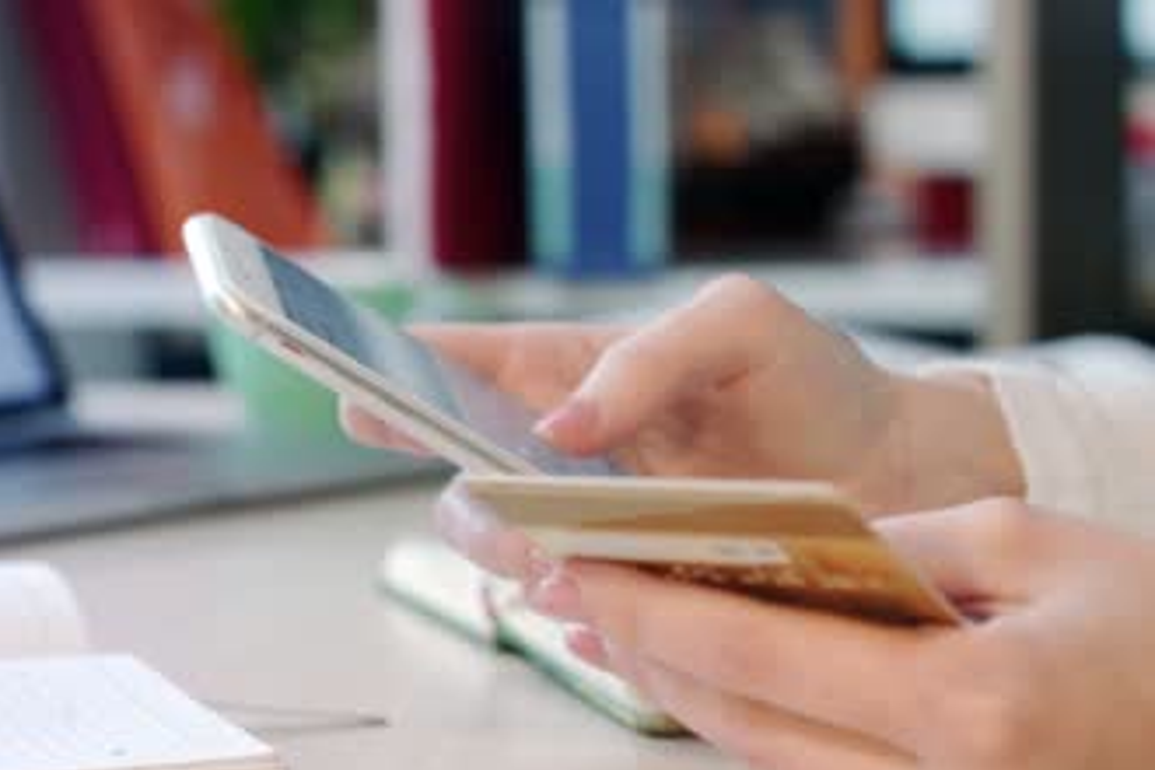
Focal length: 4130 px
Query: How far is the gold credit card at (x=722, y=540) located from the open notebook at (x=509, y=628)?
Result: 240 mm
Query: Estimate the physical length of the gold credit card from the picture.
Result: 89 mm
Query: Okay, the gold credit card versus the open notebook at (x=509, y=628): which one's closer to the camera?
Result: the gold credit card
